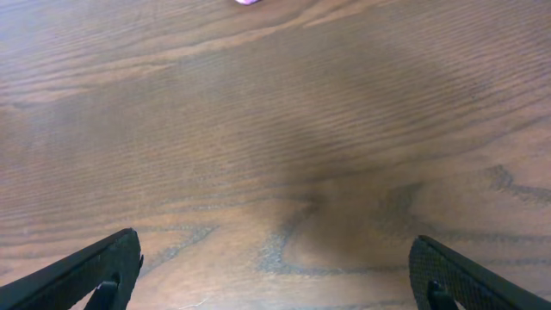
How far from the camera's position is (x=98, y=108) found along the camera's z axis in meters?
0.29

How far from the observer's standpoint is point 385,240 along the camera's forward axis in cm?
19.2

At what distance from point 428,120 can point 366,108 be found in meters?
0.05

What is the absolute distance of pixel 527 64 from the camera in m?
0.22

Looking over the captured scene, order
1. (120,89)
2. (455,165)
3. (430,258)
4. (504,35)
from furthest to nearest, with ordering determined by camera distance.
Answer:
1. (120,89)
2. (504,35)
3. (455,165)
4. (430,258)

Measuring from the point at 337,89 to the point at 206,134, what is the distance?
0.12 metres

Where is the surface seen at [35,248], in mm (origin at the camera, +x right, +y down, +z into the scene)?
(-209, 83, 244)

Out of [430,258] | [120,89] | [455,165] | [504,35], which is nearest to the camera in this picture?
[430,258]

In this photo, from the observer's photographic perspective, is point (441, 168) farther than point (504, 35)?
No

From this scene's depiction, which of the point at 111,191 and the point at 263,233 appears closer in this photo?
the point at 263,233

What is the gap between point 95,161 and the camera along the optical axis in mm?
268

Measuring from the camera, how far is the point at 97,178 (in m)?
0.26

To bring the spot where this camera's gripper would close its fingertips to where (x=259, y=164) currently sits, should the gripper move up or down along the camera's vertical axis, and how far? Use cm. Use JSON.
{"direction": "up", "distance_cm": 2.6}

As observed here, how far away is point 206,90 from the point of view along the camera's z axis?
27.3 cm

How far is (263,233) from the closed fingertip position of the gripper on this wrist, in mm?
118

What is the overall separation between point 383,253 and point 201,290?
0.13 meters

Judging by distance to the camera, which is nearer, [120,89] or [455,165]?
[455,165]

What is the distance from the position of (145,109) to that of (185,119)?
49 millimetres

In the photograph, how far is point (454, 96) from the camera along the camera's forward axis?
0.726 feet

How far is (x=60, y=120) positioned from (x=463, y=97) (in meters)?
0.39

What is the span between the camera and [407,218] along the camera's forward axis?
19.5cm

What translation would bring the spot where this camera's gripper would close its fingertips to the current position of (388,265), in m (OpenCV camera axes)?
(0.078, 0.040, 0.091)

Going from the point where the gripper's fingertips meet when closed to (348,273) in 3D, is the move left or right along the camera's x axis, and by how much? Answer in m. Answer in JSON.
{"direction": "right", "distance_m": 0.051}

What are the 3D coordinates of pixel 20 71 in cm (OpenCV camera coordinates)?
(-31.5, -10.3, 34.5)

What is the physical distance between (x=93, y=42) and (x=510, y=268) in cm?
45.3

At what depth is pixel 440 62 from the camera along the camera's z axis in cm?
23.5

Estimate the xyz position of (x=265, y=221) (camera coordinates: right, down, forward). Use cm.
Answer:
(-0.6, 5.2, 21.3)
